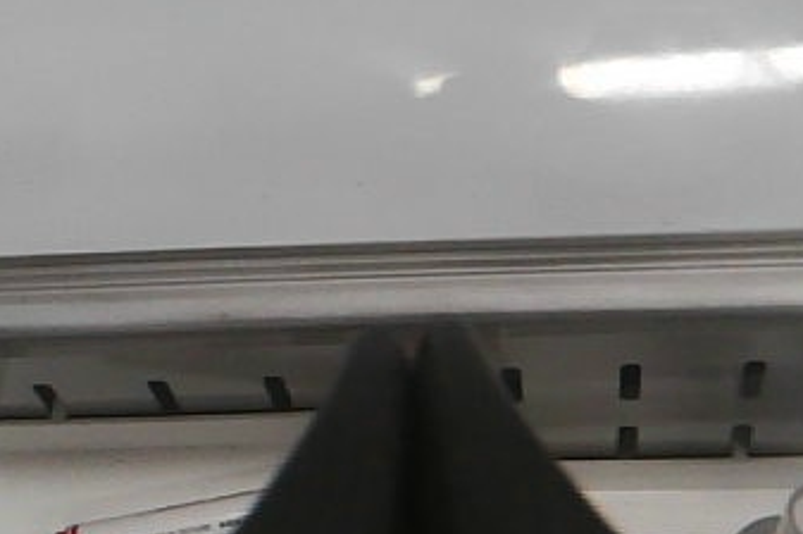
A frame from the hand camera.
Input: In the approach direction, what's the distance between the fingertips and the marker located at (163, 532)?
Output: 21.4 cm
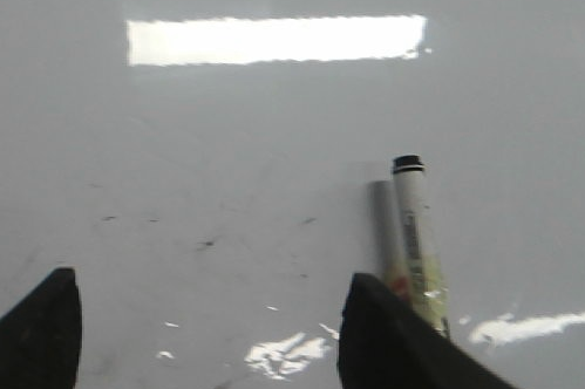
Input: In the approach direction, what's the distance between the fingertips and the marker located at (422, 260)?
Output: 14.8 cm
